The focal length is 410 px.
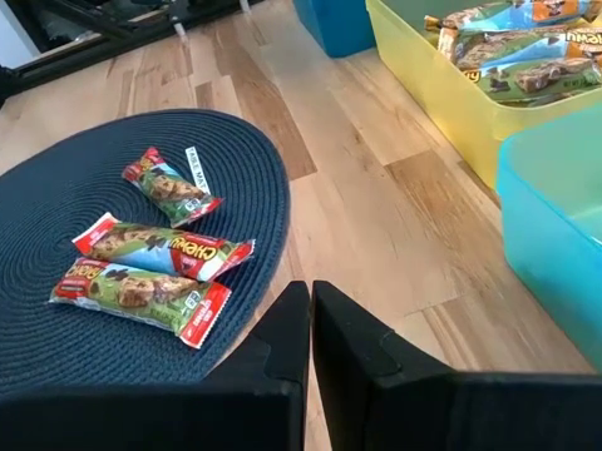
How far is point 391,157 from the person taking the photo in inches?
12.42

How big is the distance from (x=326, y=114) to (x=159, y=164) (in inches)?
5.90

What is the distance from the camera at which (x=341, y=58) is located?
441 millimetres

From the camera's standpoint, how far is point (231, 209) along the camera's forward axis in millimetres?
314

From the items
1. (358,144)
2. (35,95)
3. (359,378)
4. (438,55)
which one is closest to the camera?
(359,378)

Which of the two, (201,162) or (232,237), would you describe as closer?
(232,237)

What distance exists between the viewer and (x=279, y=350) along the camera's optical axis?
0.070 m

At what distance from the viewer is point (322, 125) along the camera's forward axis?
14.27 inches

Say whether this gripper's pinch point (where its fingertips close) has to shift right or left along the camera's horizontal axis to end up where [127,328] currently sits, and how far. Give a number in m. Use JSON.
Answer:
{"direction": "left", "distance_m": 0.108}

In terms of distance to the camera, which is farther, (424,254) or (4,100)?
(4,100)

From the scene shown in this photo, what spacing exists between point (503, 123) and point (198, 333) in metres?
0.197

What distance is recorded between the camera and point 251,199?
12.38 inches

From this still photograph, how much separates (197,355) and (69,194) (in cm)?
23.7

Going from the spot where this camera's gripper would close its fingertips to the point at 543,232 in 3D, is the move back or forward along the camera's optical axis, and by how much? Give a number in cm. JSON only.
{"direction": "forward", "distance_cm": 7.6}

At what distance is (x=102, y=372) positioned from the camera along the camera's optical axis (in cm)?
23.4

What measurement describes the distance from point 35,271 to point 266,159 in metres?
0.201

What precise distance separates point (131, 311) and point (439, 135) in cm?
24.6

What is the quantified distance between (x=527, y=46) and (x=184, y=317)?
30.9 cm

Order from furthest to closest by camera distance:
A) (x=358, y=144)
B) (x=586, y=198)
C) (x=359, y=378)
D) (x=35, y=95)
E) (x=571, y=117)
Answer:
1. (x=35, y=95)
2. (x=358, y=144)
3. (x=586, y=198)
4. (x=571, y=117)
5. (x=359, y=378)

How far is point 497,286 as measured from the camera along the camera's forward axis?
0.742 ft

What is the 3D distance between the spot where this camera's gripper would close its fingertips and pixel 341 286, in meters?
0.139

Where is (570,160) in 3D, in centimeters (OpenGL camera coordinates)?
(13.1, 3.2, -21.8)

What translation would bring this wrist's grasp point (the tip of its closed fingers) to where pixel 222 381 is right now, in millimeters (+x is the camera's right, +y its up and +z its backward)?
(-12, -3, 52)

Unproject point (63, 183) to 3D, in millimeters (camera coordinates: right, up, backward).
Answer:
(-231, 41, -391)

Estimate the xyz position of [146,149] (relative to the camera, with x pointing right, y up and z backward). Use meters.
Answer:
(-0.151, 0.074, -0.400)

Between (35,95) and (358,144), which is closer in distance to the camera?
(358,144)

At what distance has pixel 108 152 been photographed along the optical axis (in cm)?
41.4
